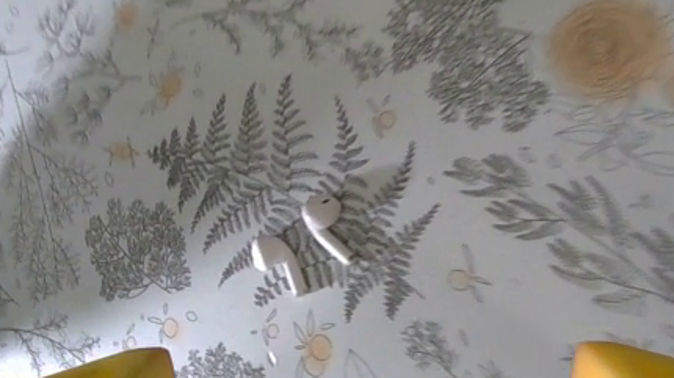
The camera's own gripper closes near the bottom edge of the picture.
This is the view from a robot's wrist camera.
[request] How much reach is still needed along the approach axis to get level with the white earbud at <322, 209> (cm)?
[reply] 15.3 centimetres
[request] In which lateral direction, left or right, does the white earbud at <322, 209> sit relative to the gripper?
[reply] left
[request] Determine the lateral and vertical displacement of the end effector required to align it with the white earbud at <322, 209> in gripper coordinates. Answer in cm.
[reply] left: 1.9 centimetres, down: 6.3 centimetres
